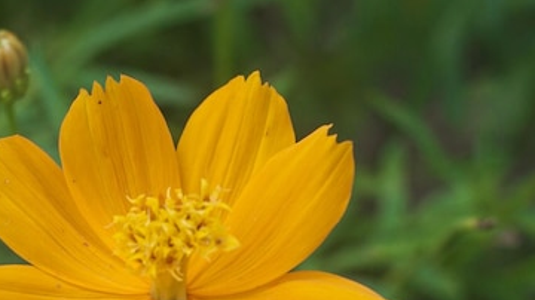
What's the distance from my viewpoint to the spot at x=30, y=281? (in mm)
219
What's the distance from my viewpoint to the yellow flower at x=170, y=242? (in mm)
229
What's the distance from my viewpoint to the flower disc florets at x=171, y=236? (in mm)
229
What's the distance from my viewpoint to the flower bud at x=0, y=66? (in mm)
235
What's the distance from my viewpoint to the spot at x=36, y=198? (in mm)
223
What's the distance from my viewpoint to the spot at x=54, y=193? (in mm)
226
